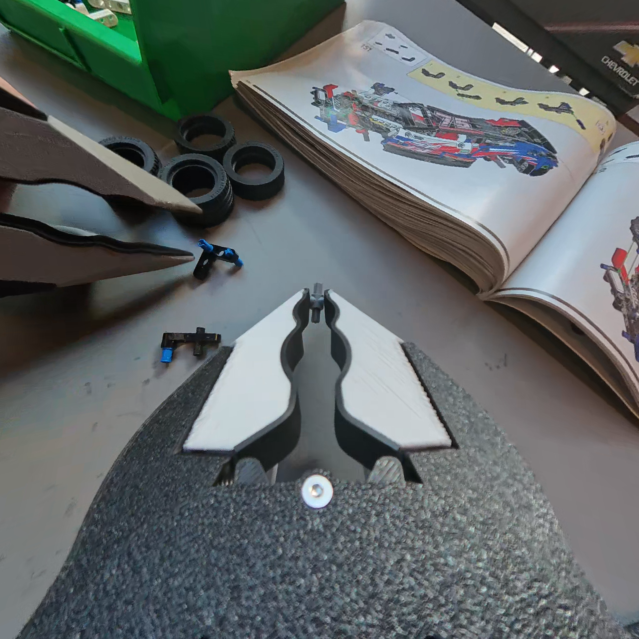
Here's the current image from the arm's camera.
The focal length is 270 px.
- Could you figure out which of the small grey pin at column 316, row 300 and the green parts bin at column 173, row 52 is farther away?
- The green parts bin
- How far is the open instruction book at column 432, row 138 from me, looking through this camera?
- 0.200 meters
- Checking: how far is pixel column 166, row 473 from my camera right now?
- 0.058 meters
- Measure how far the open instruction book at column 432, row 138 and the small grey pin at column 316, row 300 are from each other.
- 0.161 meters
